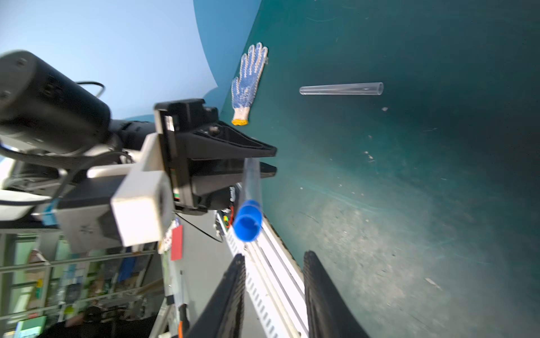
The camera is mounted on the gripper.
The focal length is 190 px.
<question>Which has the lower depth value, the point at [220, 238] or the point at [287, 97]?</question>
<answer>The point at [287, 97]</answer>
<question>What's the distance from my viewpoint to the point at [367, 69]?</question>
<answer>281 millimetres</answer>
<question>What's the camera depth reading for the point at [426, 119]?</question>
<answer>217 millimetres</answer>
